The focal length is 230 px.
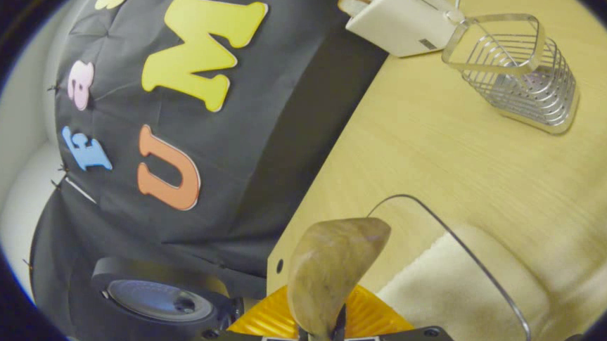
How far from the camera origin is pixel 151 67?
1.630 feet

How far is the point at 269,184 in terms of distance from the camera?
736 mm

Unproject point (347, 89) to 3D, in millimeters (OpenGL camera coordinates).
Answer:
(113, 248, -581)

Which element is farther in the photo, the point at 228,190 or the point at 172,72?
the point at 228,190

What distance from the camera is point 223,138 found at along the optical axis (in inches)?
25.29

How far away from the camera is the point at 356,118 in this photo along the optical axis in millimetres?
594

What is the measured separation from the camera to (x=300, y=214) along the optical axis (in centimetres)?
70.1

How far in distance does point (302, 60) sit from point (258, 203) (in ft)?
1.738

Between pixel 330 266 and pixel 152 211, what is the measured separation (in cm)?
96.1

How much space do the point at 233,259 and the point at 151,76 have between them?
830 mm

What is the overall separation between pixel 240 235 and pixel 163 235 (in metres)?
0.365

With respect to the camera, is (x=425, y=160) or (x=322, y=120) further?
(x=322, y=120)

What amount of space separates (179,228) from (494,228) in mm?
989

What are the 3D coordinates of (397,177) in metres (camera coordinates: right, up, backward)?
(0.150, -0.010, -0.353)

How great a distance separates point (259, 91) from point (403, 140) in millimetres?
390

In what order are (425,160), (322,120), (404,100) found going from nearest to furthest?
(425,160) → (404,100) → (322,120)

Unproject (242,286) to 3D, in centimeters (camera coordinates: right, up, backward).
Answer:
(-26.3, -53.7, -82.8)

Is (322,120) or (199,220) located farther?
(199,220)

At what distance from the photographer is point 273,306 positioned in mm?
94

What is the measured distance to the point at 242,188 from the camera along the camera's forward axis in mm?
736

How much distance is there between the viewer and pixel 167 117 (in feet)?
1.953

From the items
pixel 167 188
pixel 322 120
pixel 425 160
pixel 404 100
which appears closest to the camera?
pixel 425 160

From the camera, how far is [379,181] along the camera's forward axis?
393 mm
